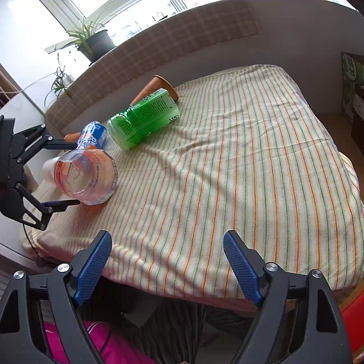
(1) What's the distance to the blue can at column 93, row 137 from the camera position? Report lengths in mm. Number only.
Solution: 324
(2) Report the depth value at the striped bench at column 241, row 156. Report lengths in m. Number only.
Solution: 0.178
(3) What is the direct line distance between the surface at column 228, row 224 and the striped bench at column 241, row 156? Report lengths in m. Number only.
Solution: 0.077
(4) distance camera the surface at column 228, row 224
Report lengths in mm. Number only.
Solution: 142
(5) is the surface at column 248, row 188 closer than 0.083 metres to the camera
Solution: no
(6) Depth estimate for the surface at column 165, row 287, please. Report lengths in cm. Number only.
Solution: 13.1
